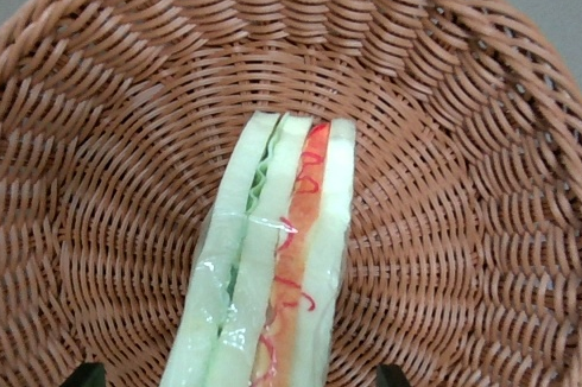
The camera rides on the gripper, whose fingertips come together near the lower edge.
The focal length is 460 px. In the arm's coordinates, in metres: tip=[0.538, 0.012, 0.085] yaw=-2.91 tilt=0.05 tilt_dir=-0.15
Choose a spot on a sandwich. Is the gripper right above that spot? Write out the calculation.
Sandwich: at (265, 312)
Going straight down, the gripper lands at: (244, 370)
Gap right in the picture: about 0.008 m
Gap up in the picture: about 0.027 m
Picture right, in the arm's axes = (cos(yaw), sin(yaw)) = (cos(-2.91), sin(-2.91)) = (-0.973, -0.230)
Picture up, in the arm's axes = (-sin(yaw), cos(yaw)) = (0.230, -0.973)
Move = gap right * picture right + gap up * picture up = 0.008 * (-0.973, -0.230) + 0.027 * (0.230, -0.973) = (-0.002, -0.028) m
Goal = tip + move = (0.538, 0.012) + (-0.002, -0.028) = (0.536, -0.016) m
Length of the move = sqrt((-0.002)^2 + (-0.028)^2) = 0.028 m
Lined up (within 0.02 m)? 0.028 >= 0.02, so no
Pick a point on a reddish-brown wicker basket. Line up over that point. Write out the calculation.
Reddish-brown wicker basket: at (87, 170)
Going straight down, the gripper lands at: (244, 370)
Gap right in the picture: about -0.086 m
Gap up in the picture: about 0.070 m
Picture right, in the arm's axes = (cos(yaw), sin(yaw)) = (cos(-2.91), sin(-2.91)) = (-0.973, -0.230)
Picture up, in the arm's axes = (-sin(yaw), cos(yaw)) = (0.230, -0.973)
Move = gap right * picture right + gap up * picture up = -0.086 * (-0.973, -0.230) + 0.070 * (0.230, -0.973) = (0.100, -0.048) m
Goal = tip + move = (0.538, 0.012) + (0.100, -0.048) = (0.638, -0.036) m
Length of the move = sqrt(0.100^2 + (-0.048)^2) = 0.111 m
Lined up before the move (within 0.02 m)? 0.111 >= 0.02, so no
